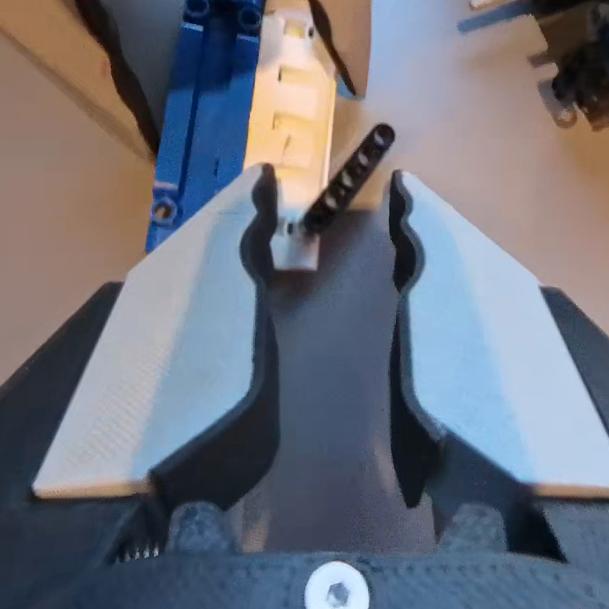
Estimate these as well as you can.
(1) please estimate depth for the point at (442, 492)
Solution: 75 mm
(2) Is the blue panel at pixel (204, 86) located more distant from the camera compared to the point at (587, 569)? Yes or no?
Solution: yes
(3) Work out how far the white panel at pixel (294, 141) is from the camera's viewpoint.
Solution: 156 mm
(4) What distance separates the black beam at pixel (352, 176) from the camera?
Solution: 152 mm
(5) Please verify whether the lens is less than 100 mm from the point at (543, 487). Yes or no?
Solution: yes
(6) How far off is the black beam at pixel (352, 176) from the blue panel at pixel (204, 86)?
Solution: 56 mm
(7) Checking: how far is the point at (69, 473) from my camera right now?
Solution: 69 mm
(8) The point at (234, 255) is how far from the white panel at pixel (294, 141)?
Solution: 68 mm
